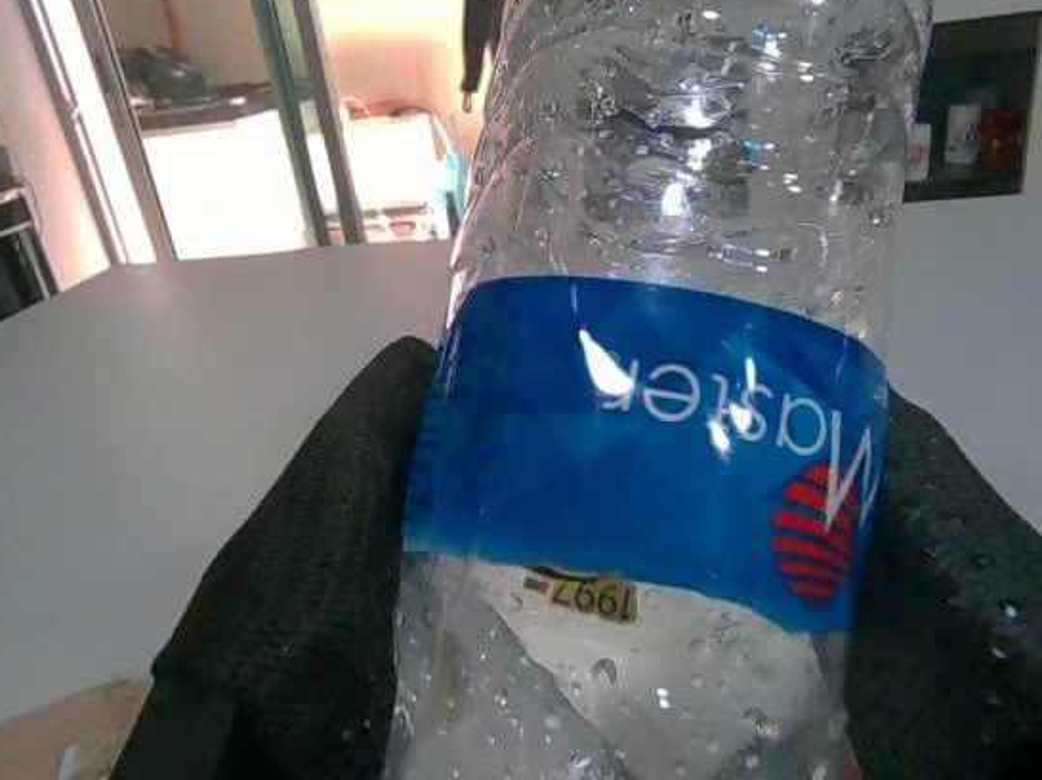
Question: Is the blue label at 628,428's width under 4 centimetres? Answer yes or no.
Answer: Yes.

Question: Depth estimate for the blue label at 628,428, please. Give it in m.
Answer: 0.06 metres, roughly.

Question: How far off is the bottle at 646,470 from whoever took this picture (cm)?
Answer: It's about 6 centimetres away.

